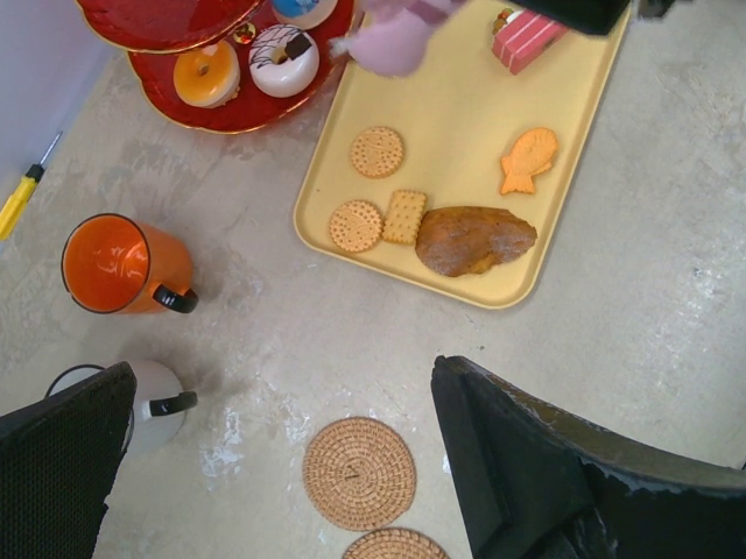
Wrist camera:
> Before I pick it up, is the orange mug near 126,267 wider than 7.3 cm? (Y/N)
Y
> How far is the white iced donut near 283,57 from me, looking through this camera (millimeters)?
465 mm
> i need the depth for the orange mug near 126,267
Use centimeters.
48.2 cm
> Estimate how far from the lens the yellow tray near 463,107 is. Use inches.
17.7 in
